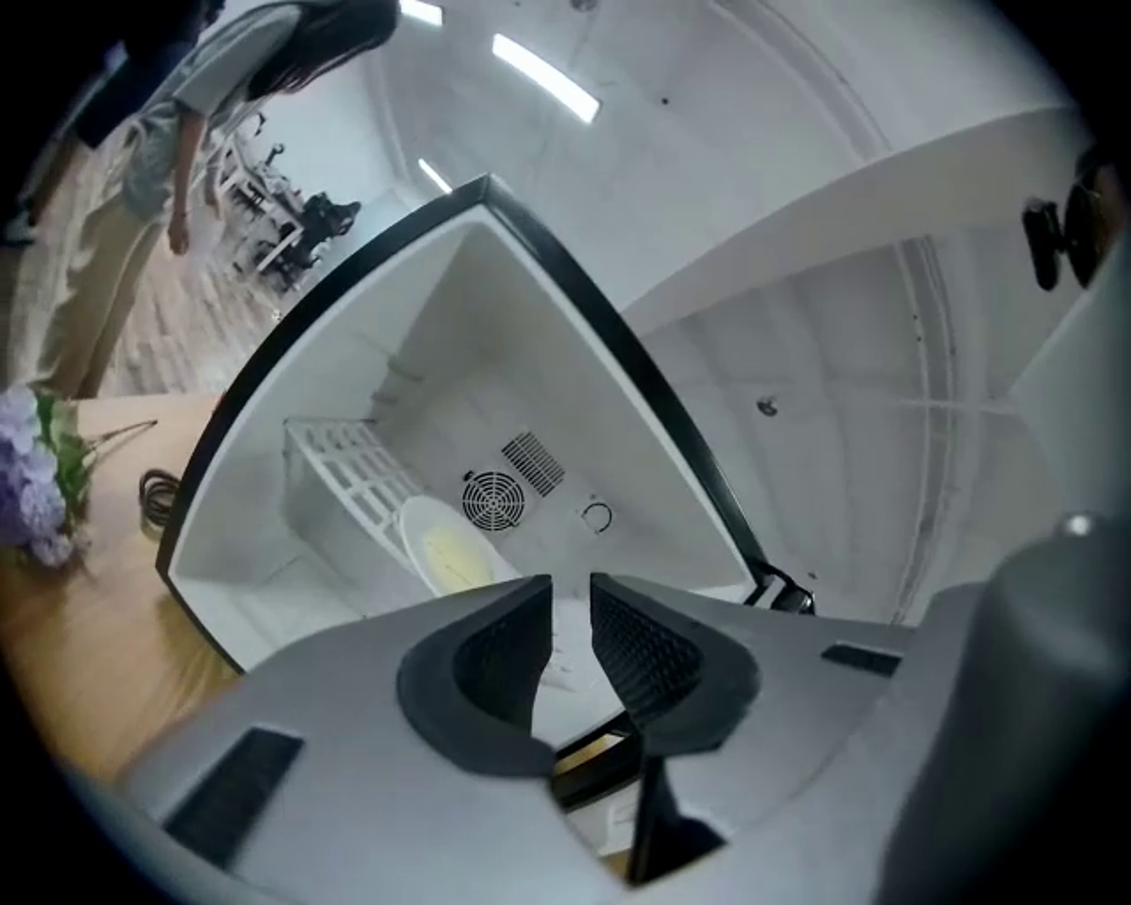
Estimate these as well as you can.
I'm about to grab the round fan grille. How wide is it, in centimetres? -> 8.4 cm
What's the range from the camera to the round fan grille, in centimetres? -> 33.5 cm
